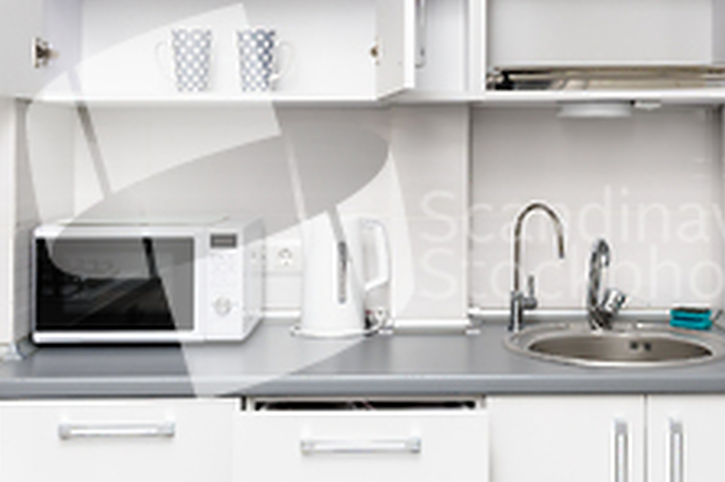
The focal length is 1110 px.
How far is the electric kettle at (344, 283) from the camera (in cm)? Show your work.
Endpoints: (337, 214), (337, 337)
Physical size ≈ 26.0 cm
Apparent size = 337 − 214 = 123 px
Depth = focal length × physical size / apparent size = 1110 × 26.0 / 123 = 234.6 cm
